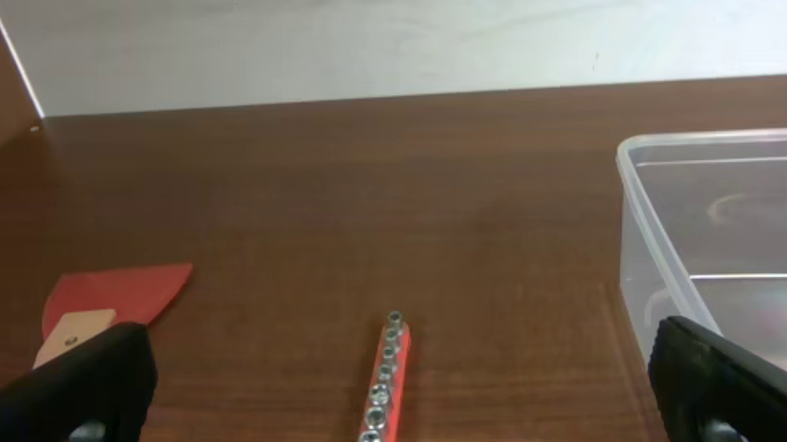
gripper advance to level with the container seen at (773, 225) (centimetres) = 20
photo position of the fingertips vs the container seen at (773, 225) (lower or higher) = lower
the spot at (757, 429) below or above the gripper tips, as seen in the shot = below
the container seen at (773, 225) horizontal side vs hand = right
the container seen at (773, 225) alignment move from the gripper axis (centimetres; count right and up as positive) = (22, -10)
